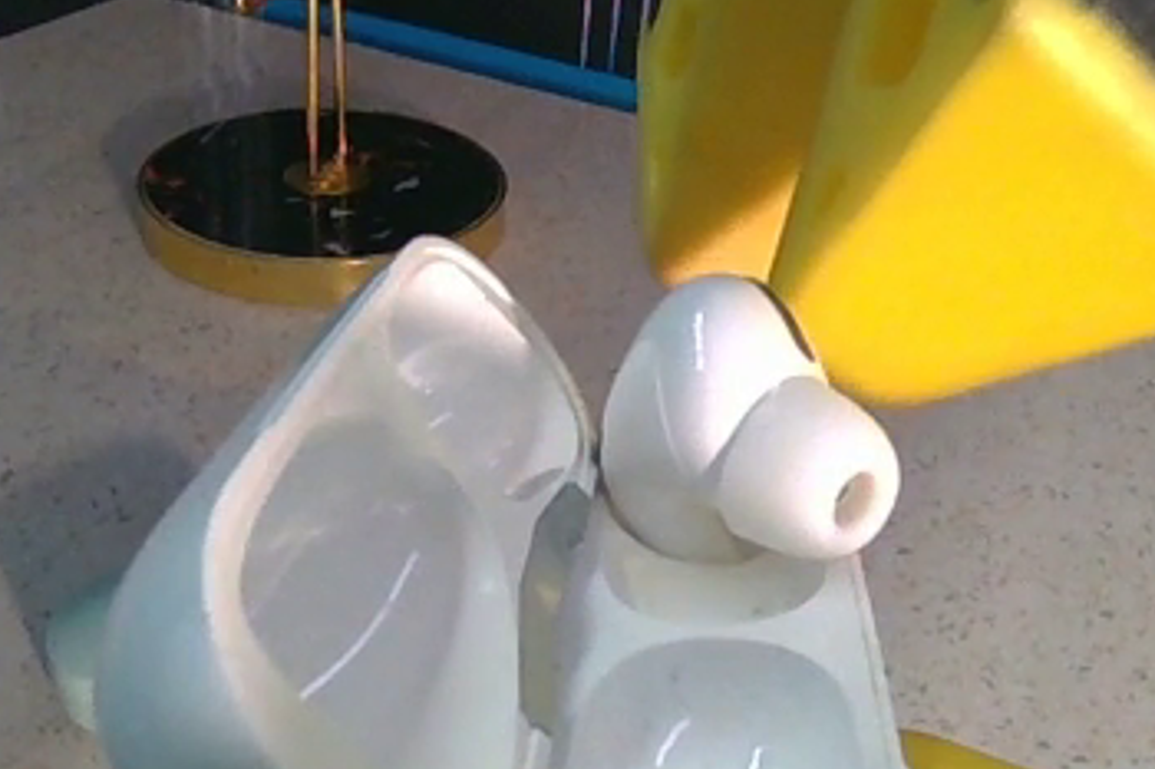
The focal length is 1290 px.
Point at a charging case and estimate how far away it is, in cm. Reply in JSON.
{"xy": [400, 681], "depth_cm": 6.3}
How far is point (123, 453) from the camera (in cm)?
41.6
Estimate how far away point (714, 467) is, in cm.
7.8
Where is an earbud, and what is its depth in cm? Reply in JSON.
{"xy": [737, 453], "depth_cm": 7.7}
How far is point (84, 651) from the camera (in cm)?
31.3
